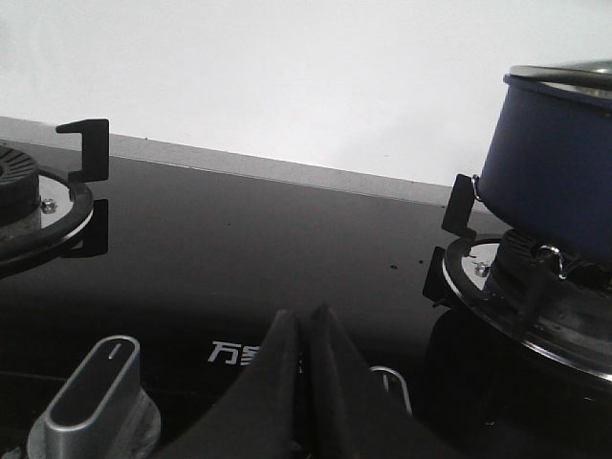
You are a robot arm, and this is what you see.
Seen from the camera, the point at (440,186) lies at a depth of 0.564 m.
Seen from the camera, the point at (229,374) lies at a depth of 0.225 m.
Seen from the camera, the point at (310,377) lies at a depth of 0.093 m.
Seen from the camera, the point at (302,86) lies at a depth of 0.538 m.
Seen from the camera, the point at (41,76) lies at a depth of 0.529 m.
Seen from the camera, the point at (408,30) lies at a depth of 0.519 m.
